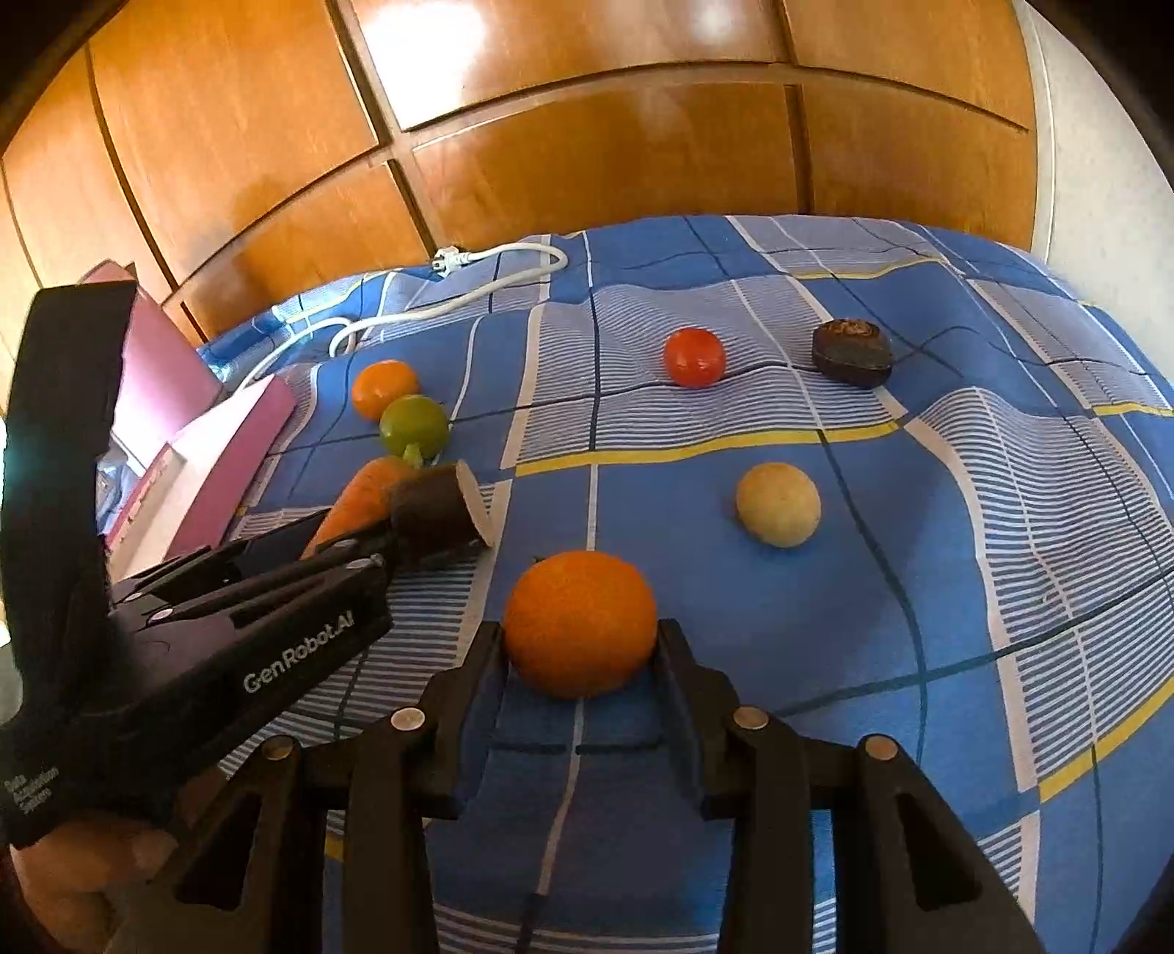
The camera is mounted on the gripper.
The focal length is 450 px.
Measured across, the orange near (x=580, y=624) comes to 0.04 m.
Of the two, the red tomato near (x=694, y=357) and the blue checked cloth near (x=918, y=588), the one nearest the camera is the blue checked cloth.
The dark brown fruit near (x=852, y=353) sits 0.16 m from the camera.
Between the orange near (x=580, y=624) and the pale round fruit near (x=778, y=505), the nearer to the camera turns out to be the orange.
